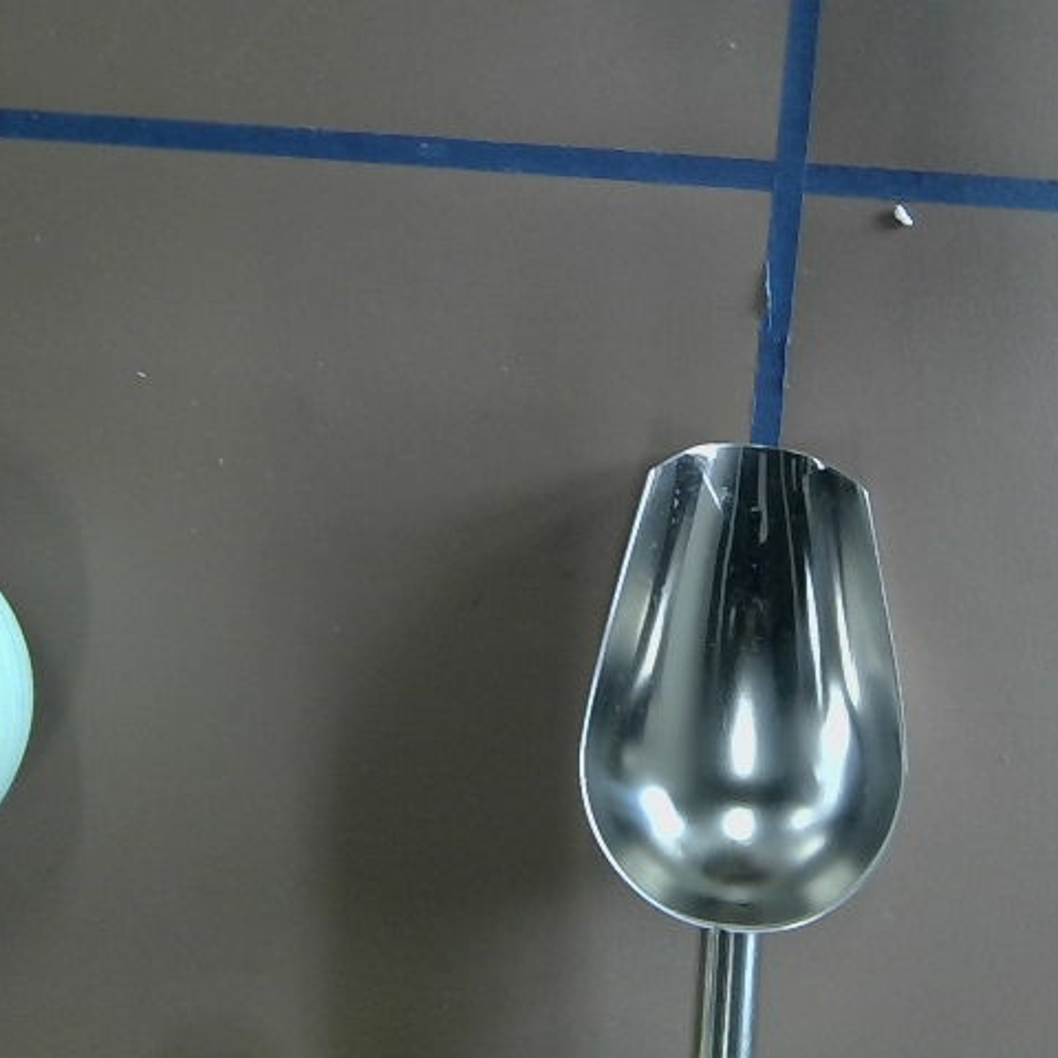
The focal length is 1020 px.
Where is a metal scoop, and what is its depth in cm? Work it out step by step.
Pixel: (741, 732)
Opposite edges: (701, 987), (798, 454)
Size in pixels = sqrt((798 - 701)^2 + (987 - 454)^2) = 542 px
Physical size: about 18.3 cm
Distance from the camera = focal length * physical size / size in pixels = 1020 * 18.3 / 542 = 34.4 cm
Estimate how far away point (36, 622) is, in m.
0.355
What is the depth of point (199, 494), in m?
0.351
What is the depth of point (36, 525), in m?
0.354
